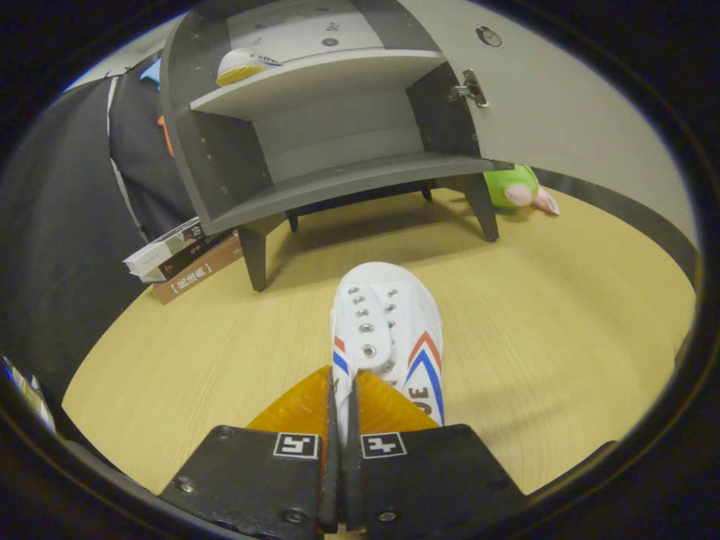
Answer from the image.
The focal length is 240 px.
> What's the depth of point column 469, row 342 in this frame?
7.0 inches
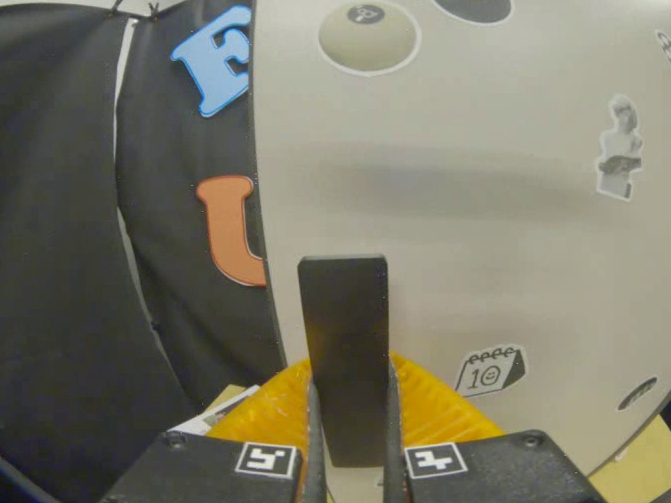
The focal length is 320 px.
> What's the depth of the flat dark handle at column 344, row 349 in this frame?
5.0 inches
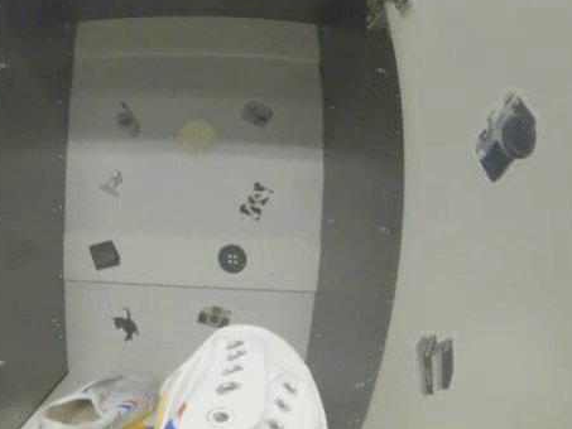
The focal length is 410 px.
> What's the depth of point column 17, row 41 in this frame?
11.7 inches
